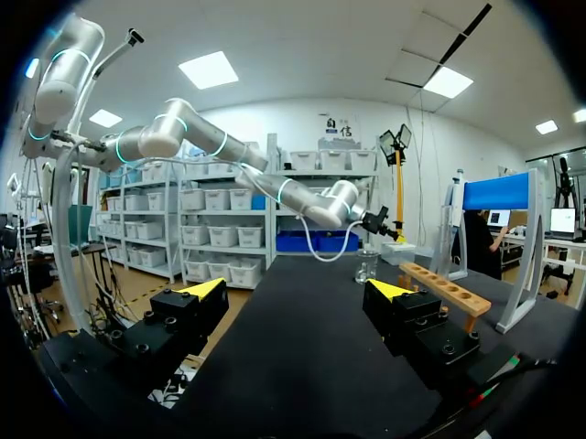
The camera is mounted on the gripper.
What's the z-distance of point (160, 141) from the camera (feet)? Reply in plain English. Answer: The camera's distance to point (160, 141) comes out to 1.4 feet.
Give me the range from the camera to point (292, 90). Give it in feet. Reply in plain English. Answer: The camera sees point (292, 90) at a depth of 7.6 feet.
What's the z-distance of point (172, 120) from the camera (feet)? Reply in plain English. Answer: Point (172, 120) lies at roughly 1.4 feet from the camera.
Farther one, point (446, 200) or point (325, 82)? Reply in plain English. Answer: Of point (446, 200) and point (325, 82), the more distant from the viewpoint is point (325, 82).
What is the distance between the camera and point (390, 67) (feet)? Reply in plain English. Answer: Measured from the camera, point (390, 67) is 5.2 feet away.
